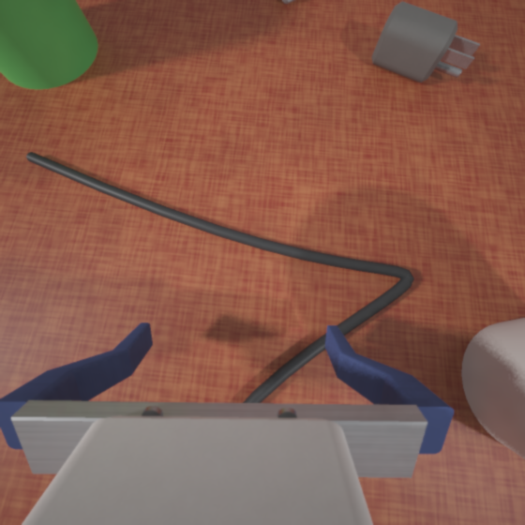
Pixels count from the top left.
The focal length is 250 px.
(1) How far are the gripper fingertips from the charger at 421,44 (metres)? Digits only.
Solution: 0.206
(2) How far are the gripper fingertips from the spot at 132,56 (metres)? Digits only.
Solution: 0.213
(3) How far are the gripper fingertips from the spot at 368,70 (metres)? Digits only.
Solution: 0.204
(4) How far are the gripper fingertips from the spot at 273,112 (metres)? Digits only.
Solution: 0.148
